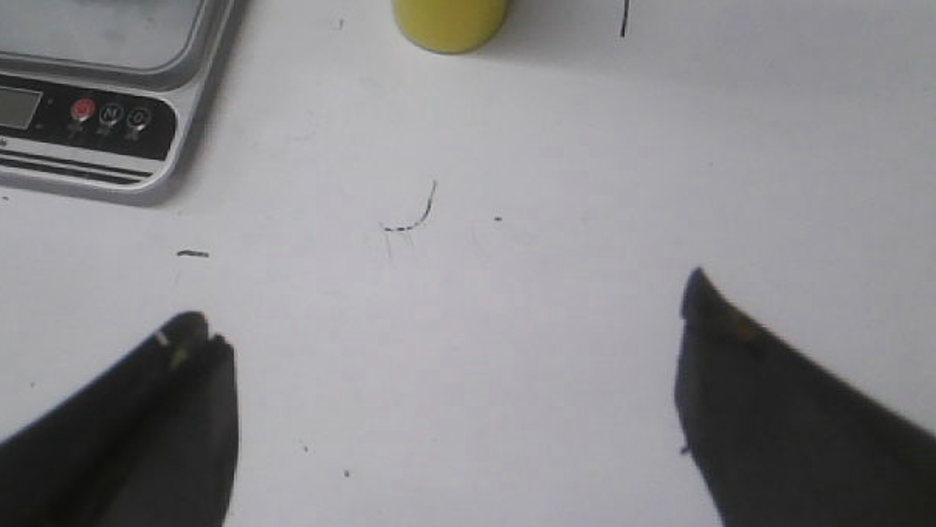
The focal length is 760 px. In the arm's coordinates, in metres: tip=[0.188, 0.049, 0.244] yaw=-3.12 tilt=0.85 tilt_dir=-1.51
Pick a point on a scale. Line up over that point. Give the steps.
Scale: at (76, 76)
Going straight down, the gripper lands at: (479, 492)
Error right in the image ≈ -0.197 m
Error up in the image ≈ 0.195 m
Image right, in the arm's axes = (cos(yaw), sin(yaw)) = (cos(-3.12), sin(-3.12)) = (-1.000, -0.022)
Image up, in the arm's axes = (-sin(yaw), cos(yaw)) = (0.022, -1.000)
Move = error right × image right + error up × image up = -0.197 × (-1.000, -0.022) + 0.195 × (0.022, -1.000) = (0.201, -0.191) m
Target = tip + move = (0.188, 0.049) + (0.201, -0.191) = (0.389, -0.142) m
Length of the move = √(0.201² + (-0.191)²) = 0.277 m
Lined up already (within 0.02 m)? 0.277 ≥ 0.02, so no
